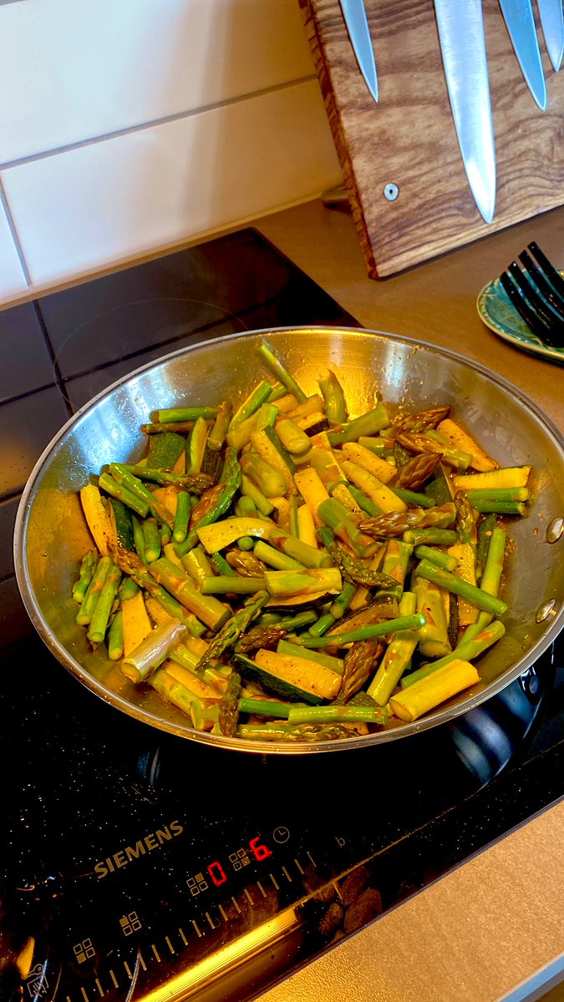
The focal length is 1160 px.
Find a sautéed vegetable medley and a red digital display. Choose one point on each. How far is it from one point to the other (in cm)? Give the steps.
Sautéed vegetable medley: at (297, 560), depth ≈ 64.9 cm
Red digital display: at (229, 866), depth ≈ 54.0 cm
Difference across the image ≈ 14.0 cm
Depth difference = 64.9 − 54.0 = 10.9 cm
Total distance = √(difference across the image² + depth difference²) = √(14.0² + 10.9²) = 17.7 cm
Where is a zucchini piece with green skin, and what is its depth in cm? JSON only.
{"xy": [290, 676], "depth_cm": 59.6}
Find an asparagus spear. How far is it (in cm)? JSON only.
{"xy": [363, 632], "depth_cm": 59.8}
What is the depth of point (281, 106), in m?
0.930
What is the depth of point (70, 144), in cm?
85.7
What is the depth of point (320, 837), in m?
0.550
